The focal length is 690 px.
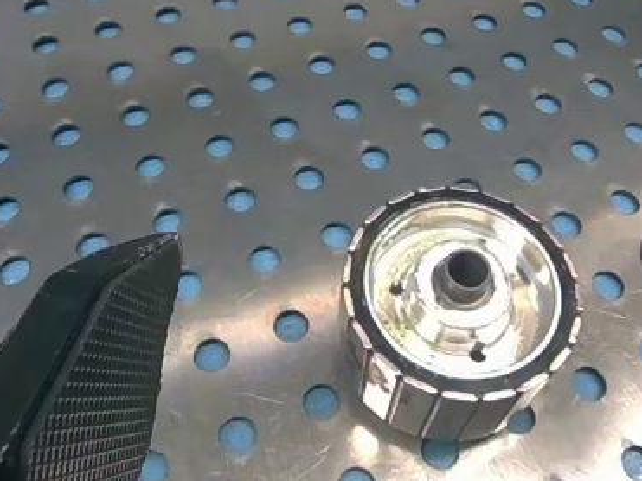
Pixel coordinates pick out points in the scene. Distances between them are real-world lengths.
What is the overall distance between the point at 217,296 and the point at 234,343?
12 millimetres

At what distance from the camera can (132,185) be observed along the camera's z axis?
168mm

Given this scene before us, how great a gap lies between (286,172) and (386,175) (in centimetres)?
2.5

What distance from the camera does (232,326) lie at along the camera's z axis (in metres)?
0.151

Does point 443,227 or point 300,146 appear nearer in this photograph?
point 443,227

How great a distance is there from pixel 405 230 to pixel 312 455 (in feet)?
0.158

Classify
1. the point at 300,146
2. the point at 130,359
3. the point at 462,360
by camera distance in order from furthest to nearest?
the point at 300,146 → the point at 462,360 → the point at 130,359

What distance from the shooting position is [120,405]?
0.079 meters

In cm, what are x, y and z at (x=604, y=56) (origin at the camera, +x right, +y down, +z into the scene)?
(8.5, -5.5, 19.6)

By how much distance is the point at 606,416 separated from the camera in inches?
5.71

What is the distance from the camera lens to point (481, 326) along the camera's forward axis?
12.8 cm

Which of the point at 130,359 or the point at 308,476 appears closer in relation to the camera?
the point at 130,359

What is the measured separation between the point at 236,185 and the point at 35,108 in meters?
0.060

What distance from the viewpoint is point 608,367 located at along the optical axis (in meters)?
0.152

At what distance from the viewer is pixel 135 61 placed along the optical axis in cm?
18.9

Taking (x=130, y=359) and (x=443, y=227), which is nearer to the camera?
(x=130, y=359)

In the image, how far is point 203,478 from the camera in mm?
136

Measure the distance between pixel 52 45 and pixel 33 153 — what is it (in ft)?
0.137

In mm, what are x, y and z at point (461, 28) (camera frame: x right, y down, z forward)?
(43, -64, 201)

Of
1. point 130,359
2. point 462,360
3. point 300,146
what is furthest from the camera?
point 300,146

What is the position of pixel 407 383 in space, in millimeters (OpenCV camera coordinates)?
(16, 25, 124)

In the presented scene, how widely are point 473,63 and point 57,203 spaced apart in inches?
4.72

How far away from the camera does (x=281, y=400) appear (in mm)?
144
